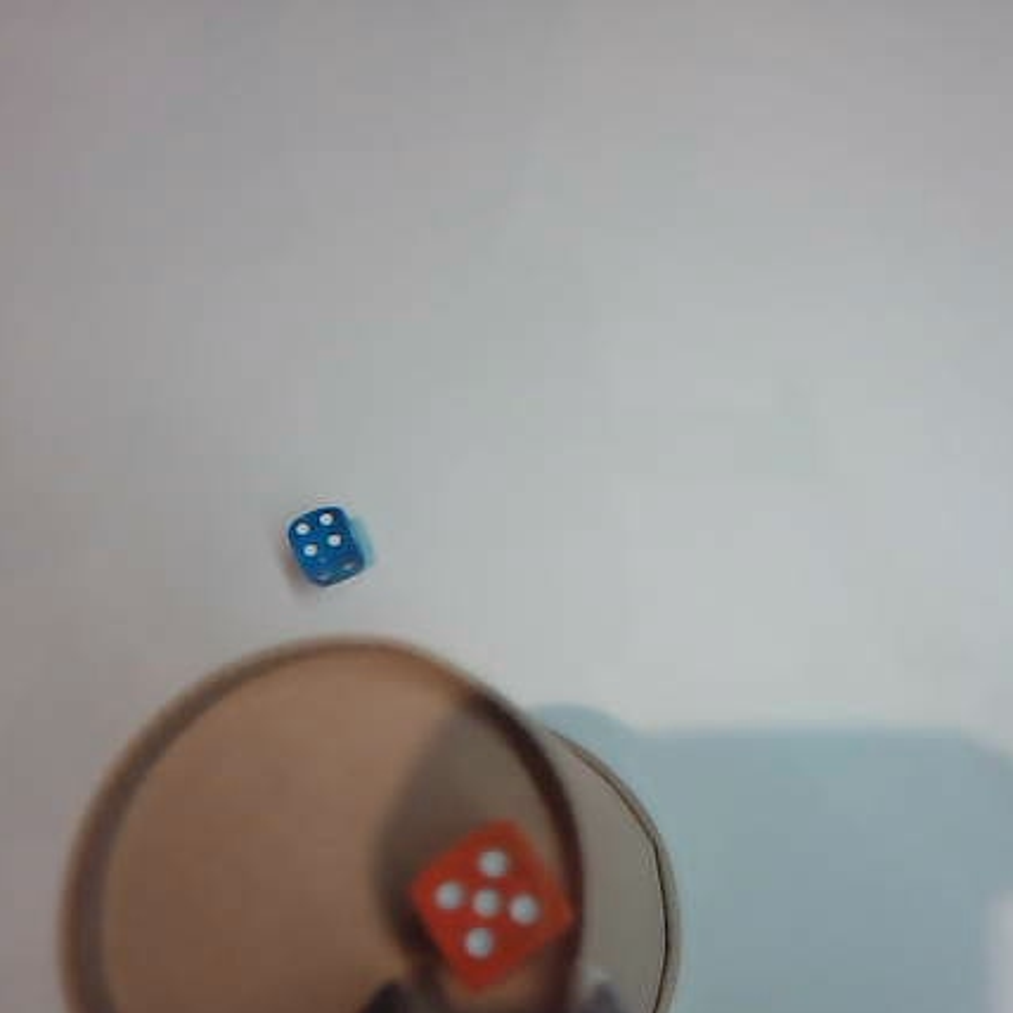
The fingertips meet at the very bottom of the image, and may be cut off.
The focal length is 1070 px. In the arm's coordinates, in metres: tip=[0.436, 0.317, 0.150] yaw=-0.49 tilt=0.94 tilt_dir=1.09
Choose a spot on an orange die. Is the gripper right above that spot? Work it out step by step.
Orange die: at (491, 905)
Where the gripper would land: (500, 984)
Error right in the picture ≈ -0.001 m
Error up in the picture ≈ 0.006 m
Picture right, in the arm's axes = (cos(yaw), sin(yaw)) = (cos(-0.49), sin(-0.49)) = (0.882, -0.471)
Picture up, in the arm's axes = (-sin(yaw), cos(yaw)) = (0.471, 0.882)
Move = error right * picture right + error up * picture up = -0.001 * (0.882, -0.471) + 0.006 * (0.471, 0.882) = (0.002, 0.006) m
Goal = tip + move = (0.436, 0.317) + (0.002, 0.006) = (0.438, 0.323) m
Length of the move = sqrt(0.002^2 + 0.006^2) = 0.006 m
Lined up (within 0.02 m)? 0.006 < 0.02, so yes
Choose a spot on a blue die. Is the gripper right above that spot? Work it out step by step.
Blue die: at (323, 538)
Where the gripper would land: (500, 984)
Error right in the picture ≈ -0.046 m
Error up in the picture ≈ 0.081 m
Picture right, in the arm's axes = (cos(yaw), sin(yaw)) = (cos(-0.49), sin(-0.49)) = (0.882, -0.471)
Picture up, in the arm's axes = (-sin(yaw), cos(yaw)) = (0.471, 0.882)
Move = error right * picture right + error up * picture up = -0.046 * (0.882, -0.471) + 0.081 * (0.471, 0.882) = (-0.002, 0.093) m
Goal = tip + move = (0.436, 0.317) + (-0.002, 0.093) = (0.434, 0.410) m
Length of the move = sqrt((-0.002)^2 + 0.093^2) = 0.093 m
Lined up (within 0.02 m)? 0.093 >= 0.02, so no
